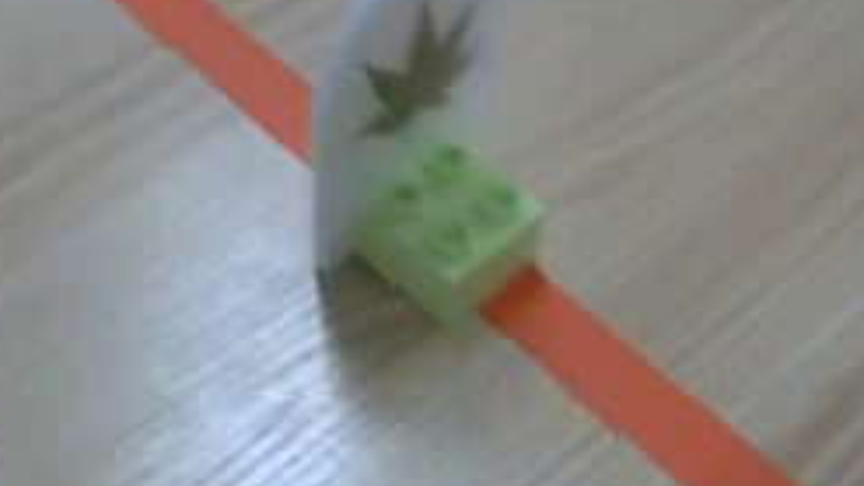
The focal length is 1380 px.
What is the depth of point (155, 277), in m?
0.319
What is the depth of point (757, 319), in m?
0.311
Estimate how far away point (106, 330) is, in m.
0.311
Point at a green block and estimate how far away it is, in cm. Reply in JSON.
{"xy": [452, 232], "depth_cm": 30.4}
